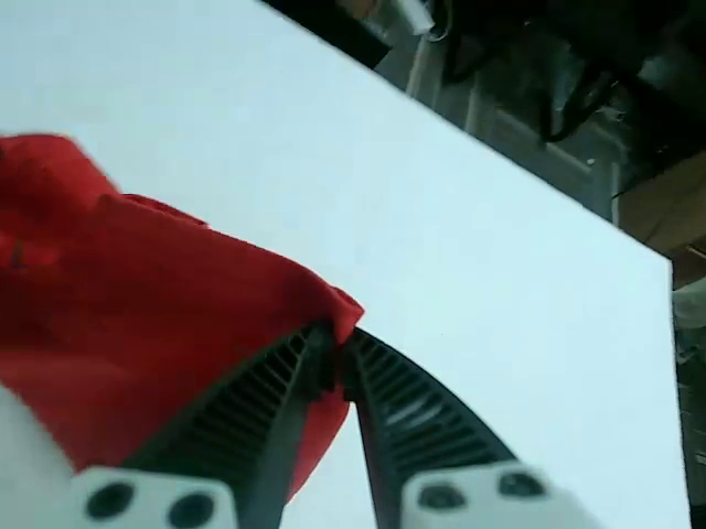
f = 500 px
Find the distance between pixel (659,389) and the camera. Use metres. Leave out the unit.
0.491

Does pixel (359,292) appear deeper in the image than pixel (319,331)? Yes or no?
yes

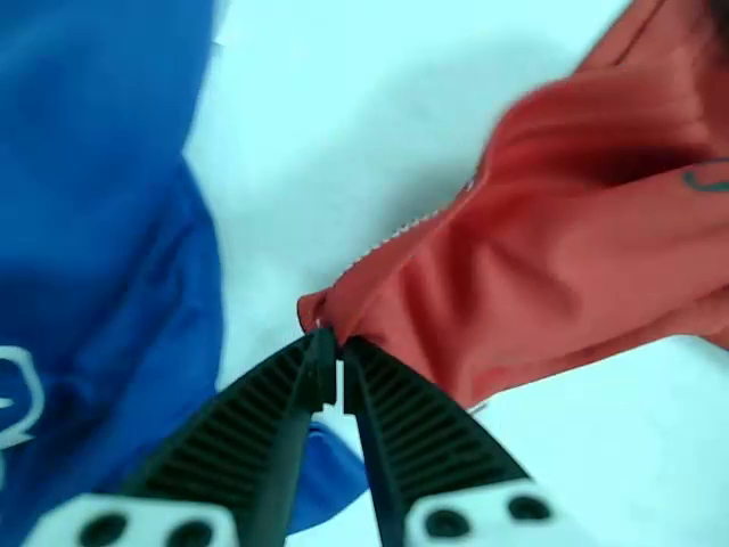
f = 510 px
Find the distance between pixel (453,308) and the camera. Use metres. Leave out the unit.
0.149

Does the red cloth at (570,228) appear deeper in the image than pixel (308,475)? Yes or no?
no

